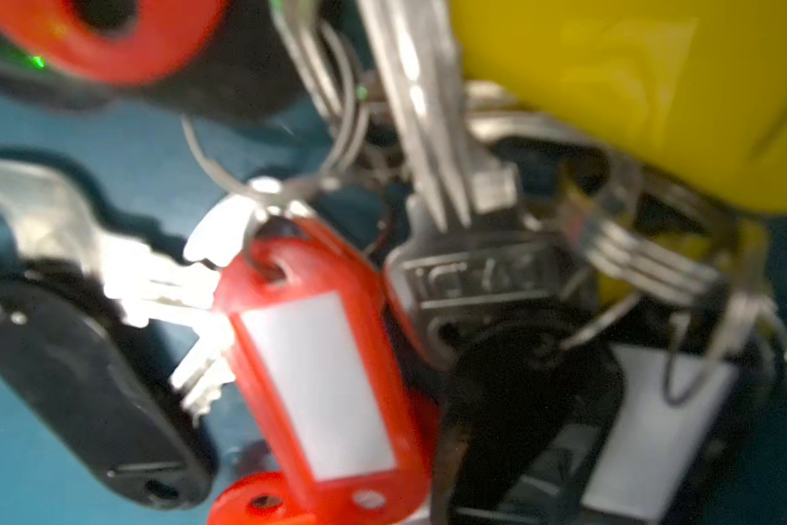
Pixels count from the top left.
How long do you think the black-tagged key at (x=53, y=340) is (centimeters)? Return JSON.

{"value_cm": 4.6}

